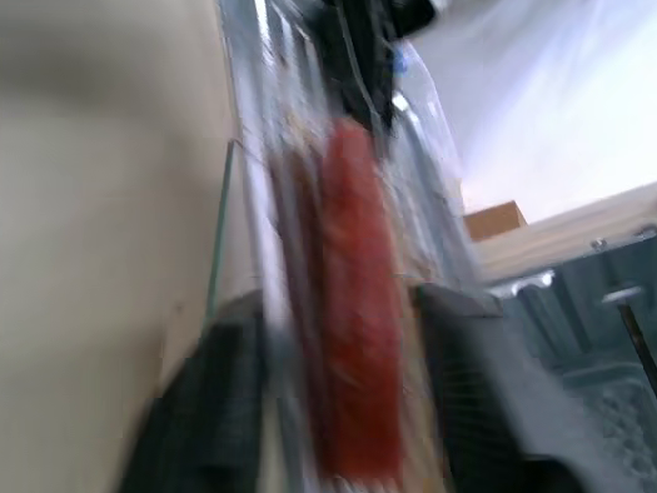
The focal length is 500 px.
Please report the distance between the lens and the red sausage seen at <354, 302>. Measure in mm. 92 mm
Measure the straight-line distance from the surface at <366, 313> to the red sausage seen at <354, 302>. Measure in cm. 0.3 cm
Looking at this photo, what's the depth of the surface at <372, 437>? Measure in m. 0.086 m
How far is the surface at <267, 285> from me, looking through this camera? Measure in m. 0.096 m
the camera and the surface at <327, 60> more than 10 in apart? nope
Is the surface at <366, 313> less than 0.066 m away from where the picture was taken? nope
